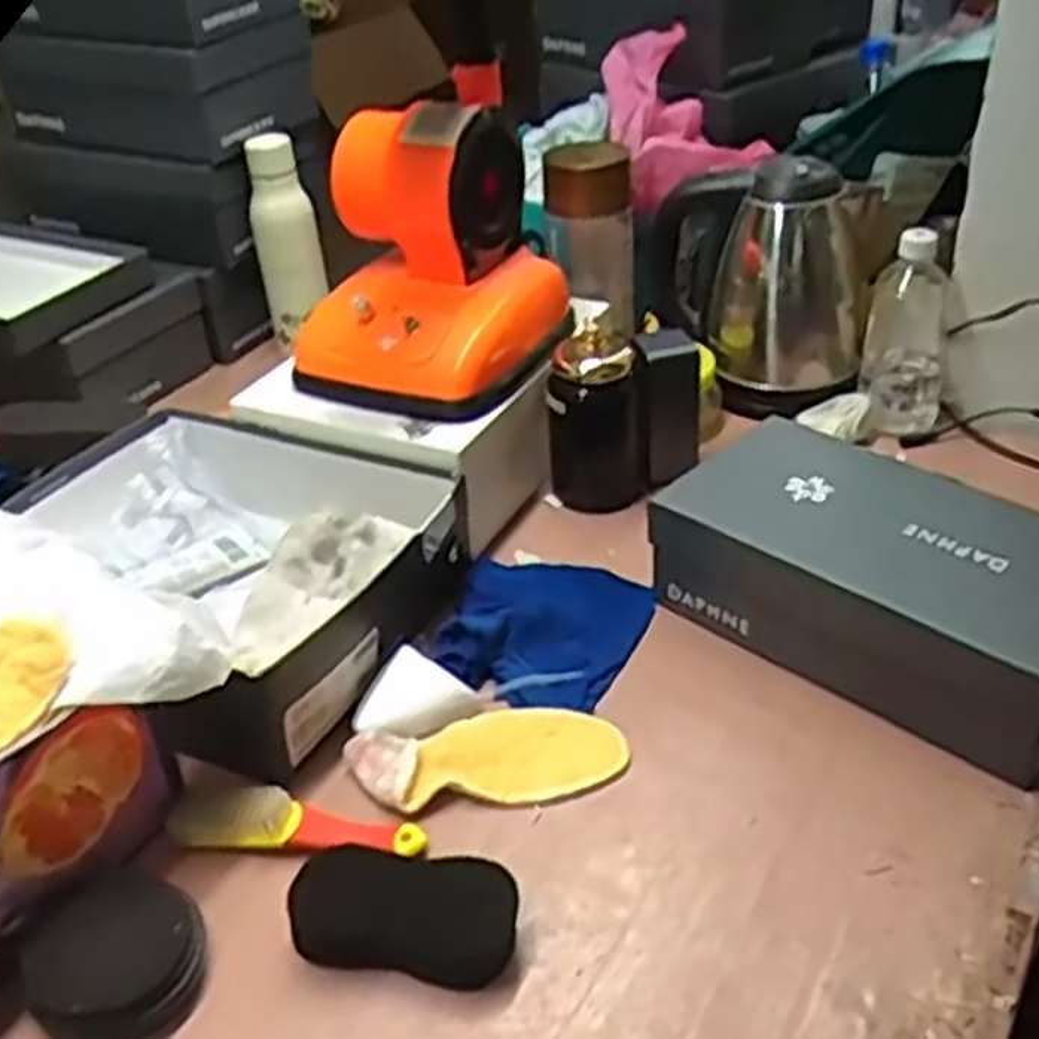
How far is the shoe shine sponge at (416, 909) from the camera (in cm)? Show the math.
Opposite edges: (286, 906), (516, 929)
Actual size ≈ 12.9 cm
Apparent size = √((516 - 286)² + (929 - 906)²) = 231 px
Focal length ≈ 1130 px
Distance = focal length × actual size / apparent size = 1130 × 12.9 / 231 = 63.1 cm
